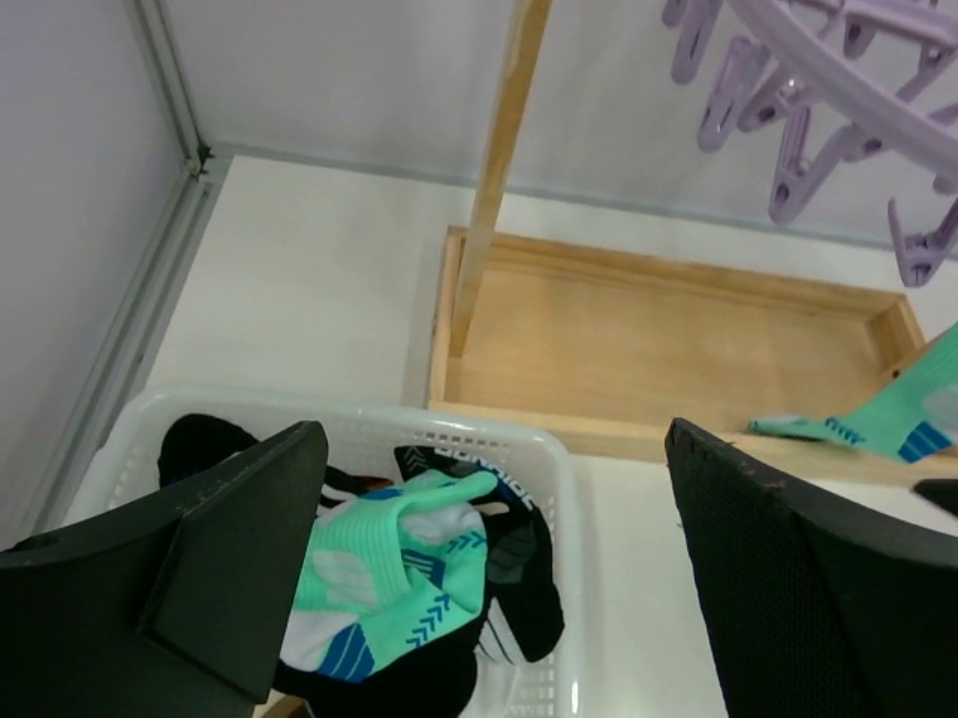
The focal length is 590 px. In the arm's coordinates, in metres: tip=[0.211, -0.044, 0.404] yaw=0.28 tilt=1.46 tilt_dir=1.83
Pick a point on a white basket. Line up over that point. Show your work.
White basket: at (364, 433)
Where the gripper would land: (416, 631)
Gap right in the image ≈ -0.053 m
Gap up in the image ≈ 0.145 m
Image right, in the arm's axes = (cos(yaw), sin(yaw)) = (cos(0.28), sin(0.28)) = (0.961, 0.276)
Image up, in the arm's axes = (-sin(yaw), cos(yaw)) = (-0.276, 0.961)
Move = gap right × image right + gap up × image up = -0.053 × (0.961, 0.276) + 0.145 × (-0.276, 0.961) = (-0.091, 0.125) m
Target = tip + move = (0.211, -0.044) + (-0.091, 0.125) = (0.120, 0.081) m
Length of the move = √((-0.091)² + 0.125²) = 0.155 m
Lined up already (within 0.02 m)? 0.155 ≥ 0.02, so no
